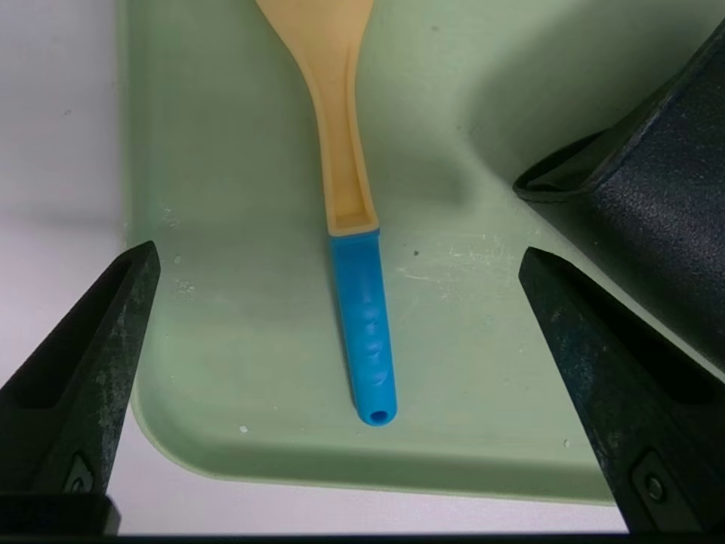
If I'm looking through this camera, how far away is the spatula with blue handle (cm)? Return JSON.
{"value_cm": 12.3}

